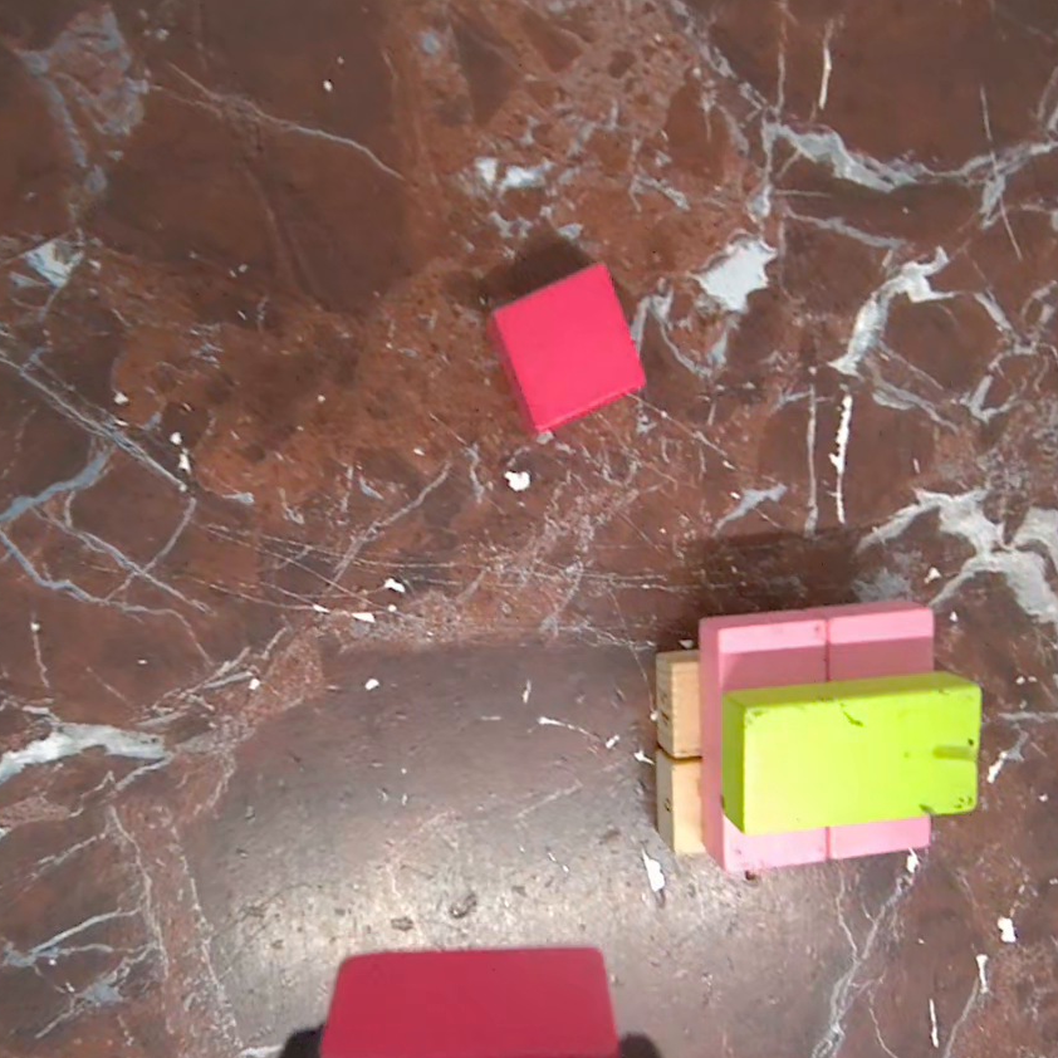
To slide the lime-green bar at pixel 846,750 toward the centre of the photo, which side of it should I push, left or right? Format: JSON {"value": "right"}
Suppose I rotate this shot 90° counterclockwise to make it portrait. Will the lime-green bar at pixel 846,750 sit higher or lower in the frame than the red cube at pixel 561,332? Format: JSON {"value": "higher"}
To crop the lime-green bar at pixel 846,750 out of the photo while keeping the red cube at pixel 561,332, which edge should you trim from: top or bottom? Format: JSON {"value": "bottom"}
